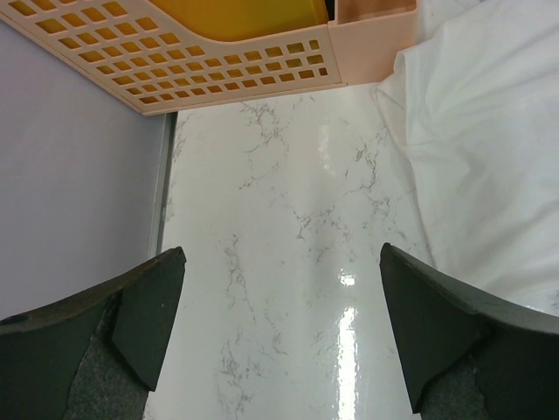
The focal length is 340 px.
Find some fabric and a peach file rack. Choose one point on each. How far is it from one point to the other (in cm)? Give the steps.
Fabric: pixel (468, 101), depth: about 31.6 cm
Peach file rack: pixel (128, 47), depth: about 30.6 cm
Gap in the image plane: about 31.5 cm
Depth gap = 31.6 - 30.6 = 1.0 cm
Total distance = sqrt(gap in the image plane^2 + depth gap^2) = sqrt(31.5^2 + 1.0^2) = 31.5 cm
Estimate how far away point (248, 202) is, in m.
0.363
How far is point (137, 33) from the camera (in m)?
0.288
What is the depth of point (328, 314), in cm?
31.7
